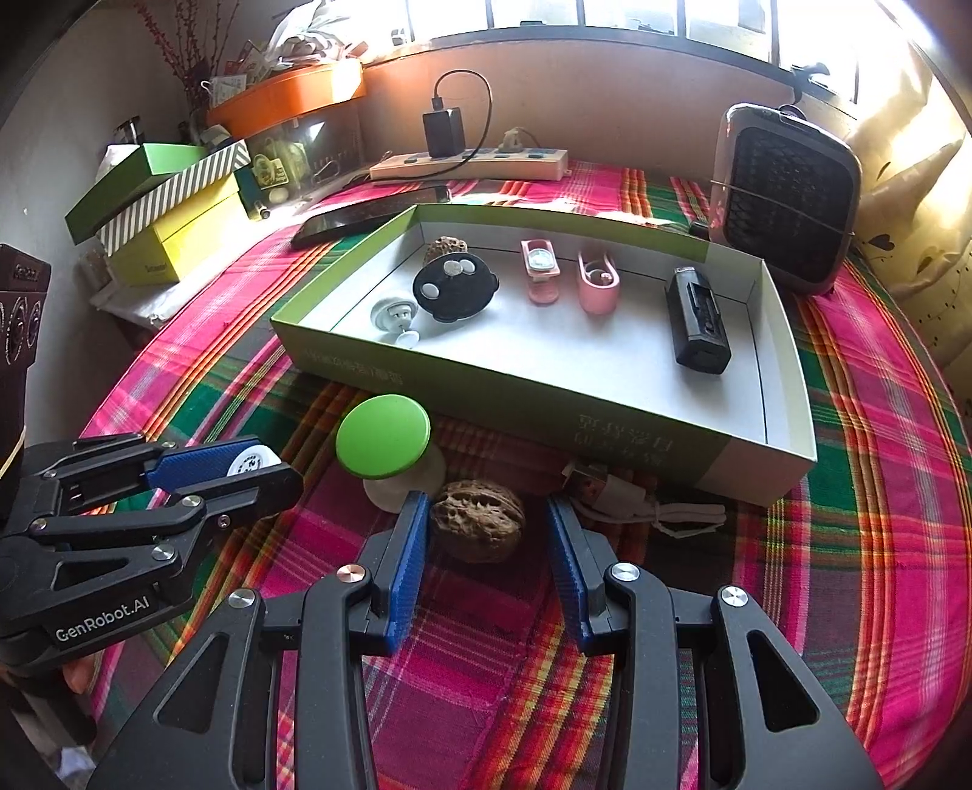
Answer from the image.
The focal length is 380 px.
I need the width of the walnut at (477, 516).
2.8 cm
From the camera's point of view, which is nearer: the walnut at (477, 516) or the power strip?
the walnut
